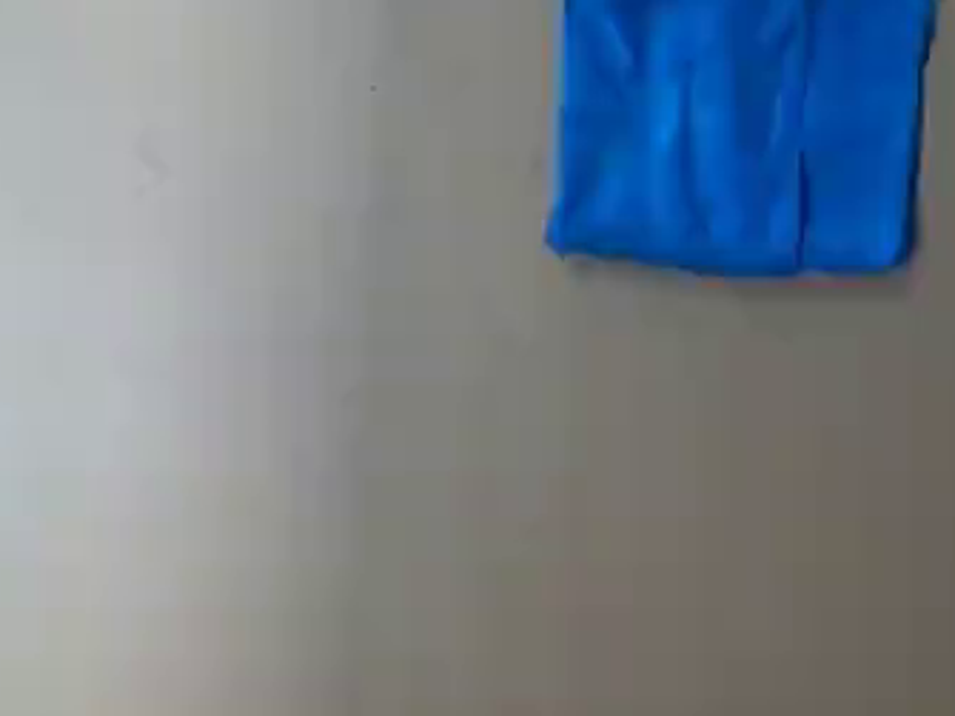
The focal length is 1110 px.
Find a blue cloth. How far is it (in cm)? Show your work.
Position in the image: (739, 87)
Opposite edges: (563, 49), (922, 74)
Span in pixels = sqrt((922 - 563)^2 + (74 - 49)^2) = 360 px
True span ≈ 16.8 cm
Distance = focal length * true span / span in pixels = 1110 * 16.8 / 360 = 51.8 cm
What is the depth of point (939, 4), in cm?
51.2
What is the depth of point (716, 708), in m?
0.594
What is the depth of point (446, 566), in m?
0.581
